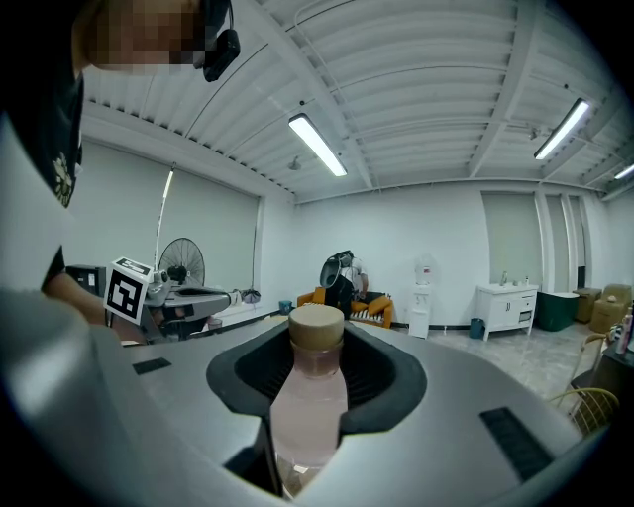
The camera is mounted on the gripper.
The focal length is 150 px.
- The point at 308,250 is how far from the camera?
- Maybe 360.5 cm.
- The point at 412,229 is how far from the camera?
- Maybe 251.9 cm.
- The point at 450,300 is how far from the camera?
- Maybe 205.5 cm.
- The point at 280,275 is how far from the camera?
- Maybe 343.4 cm.
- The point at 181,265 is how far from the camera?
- Maybe 140.2 cm.
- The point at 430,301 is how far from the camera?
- Maybe 196.5 cm.
